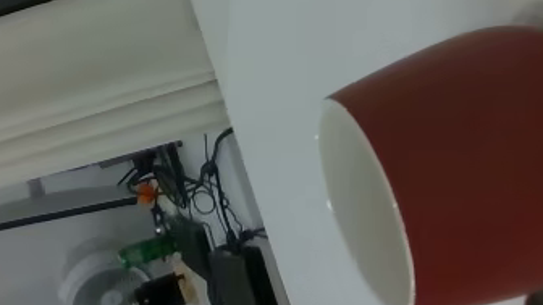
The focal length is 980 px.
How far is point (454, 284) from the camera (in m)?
0.312
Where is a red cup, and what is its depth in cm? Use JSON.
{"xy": [450, 184], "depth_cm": 30.4}
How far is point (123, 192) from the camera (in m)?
1.841
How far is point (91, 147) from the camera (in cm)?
95.6
